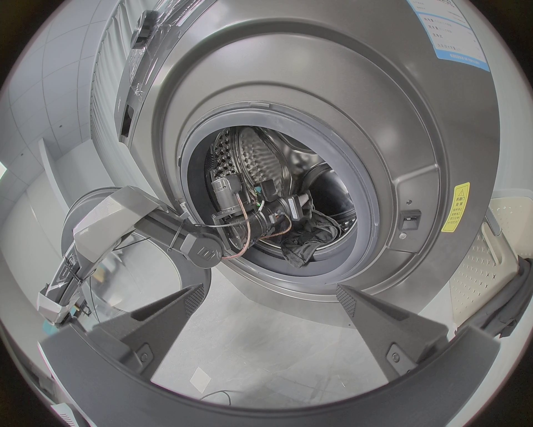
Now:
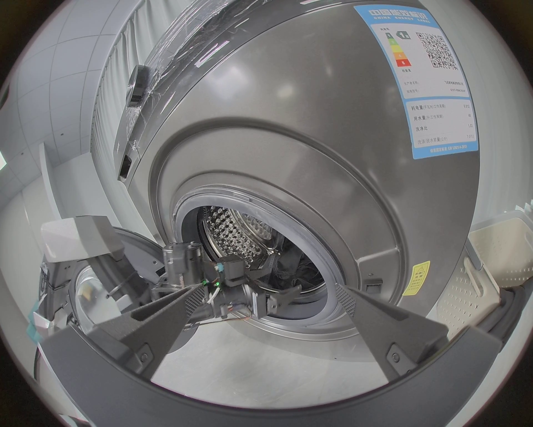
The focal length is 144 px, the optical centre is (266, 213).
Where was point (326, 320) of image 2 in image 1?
[350, 273]
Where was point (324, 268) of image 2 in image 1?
[357, 191]
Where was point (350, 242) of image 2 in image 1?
[387, 155]
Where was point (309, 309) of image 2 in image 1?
[329, 264]
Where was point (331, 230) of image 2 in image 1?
[365, 139]
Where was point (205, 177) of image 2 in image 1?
[216, 99]
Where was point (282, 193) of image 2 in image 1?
[307, 97]
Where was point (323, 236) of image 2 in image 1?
[356, 148]
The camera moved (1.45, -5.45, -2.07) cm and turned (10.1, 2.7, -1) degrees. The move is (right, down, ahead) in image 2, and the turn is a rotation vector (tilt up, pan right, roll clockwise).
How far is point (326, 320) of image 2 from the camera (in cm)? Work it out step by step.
In image 1: (350, 273)
Lens distortion: too large to triangulate
Depth ~ 20.0 cm
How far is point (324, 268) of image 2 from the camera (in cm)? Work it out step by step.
In image 1: (357, 191)
Lens distortion: too large to triangulate
Depth ~ 14.4 cm
